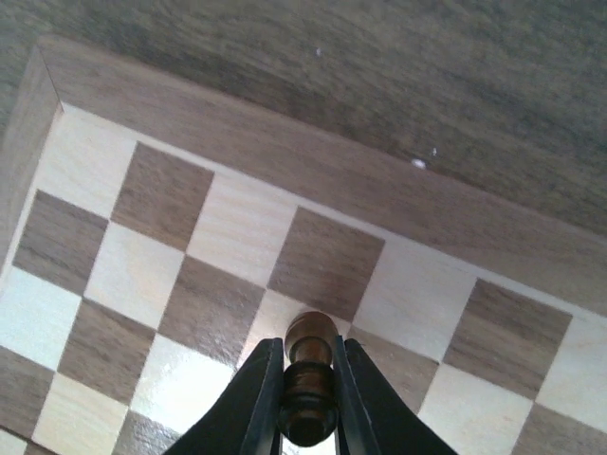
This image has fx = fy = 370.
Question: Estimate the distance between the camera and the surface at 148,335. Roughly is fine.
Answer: Estimated at 13 centimetres.

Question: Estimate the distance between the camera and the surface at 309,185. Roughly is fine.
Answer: Estimated at 12 centimetres.

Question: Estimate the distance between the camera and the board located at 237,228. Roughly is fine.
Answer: Estimated at 13 centimetres.

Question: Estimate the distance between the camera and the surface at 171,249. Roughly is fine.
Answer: Estimated at 13 centimetres.

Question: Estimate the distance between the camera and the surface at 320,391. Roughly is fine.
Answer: Estimated at 8 centimetres.

